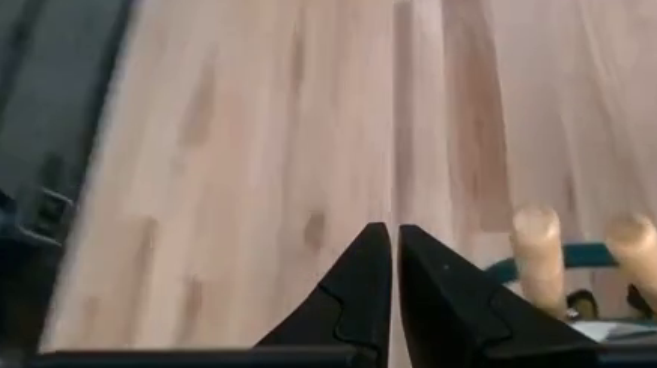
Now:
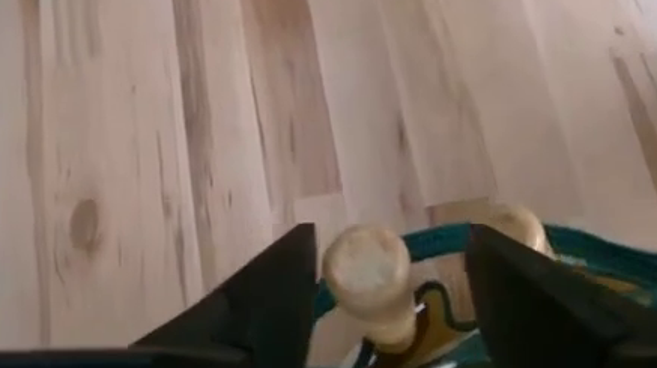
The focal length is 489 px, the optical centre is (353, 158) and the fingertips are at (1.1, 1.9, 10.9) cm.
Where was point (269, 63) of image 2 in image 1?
[463, 127]
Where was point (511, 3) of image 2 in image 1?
out of view
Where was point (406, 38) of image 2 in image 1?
[581, 114]
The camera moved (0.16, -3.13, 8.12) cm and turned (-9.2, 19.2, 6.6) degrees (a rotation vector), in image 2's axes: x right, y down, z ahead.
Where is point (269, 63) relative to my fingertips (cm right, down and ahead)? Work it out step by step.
Match in image 1: (463, 127)
Lens distortion: small
Without the rotation = (463, 127) rotated by (9.2, -19.2, -6.6) degrees = (289, 44)
Parallax in x = 289 - 269 = 20 px
Pixels from centre = 289 - 353 = -64 px
Depth = (focal length · move right - pixels from centre · move ahead) / parallax = (489 · 0.16 - (-64) · 8.12) / 20 = (78.24 - (-519.68)) / 20 = 597.92 / 20 = 29.9 cm
Right of the camera = (x - centre x) · depth / focal length = (269 - 353) · 29.9 / 489 = -5.1 cm
Down from the camera = (y - centre y) · depth / focal length = (63 - 158) · 29.9 / 489 = -5.8 cm
Offset = (right, down, depth) - fingertips = (-5.1, -5.8, 29.9) - (1.1, 1.9, 10.9) = (-6.2, -7.7, 19.0) cm
Between the fingers? no
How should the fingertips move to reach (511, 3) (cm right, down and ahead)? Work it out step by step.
Match in image 1: out of view, so can't triangulate
Estimated depth ≈ 31.0 cm
Right of the camera = (x - centre x) · depth / focal length = (511 - 353) · 31.0 / 489 = 10.0 cm
Down from the camera = (y - centre y) · depth / focal length = (3 - 158) · 31.0 / 489 = -9.8 cm
Offset = (right, down, depth) - fingertips = (10.0, -9.8, 31.0) - (1.1, 1.9, 10.9) = (8.9, -11.7, 20.1) cm
Between the fingers? no
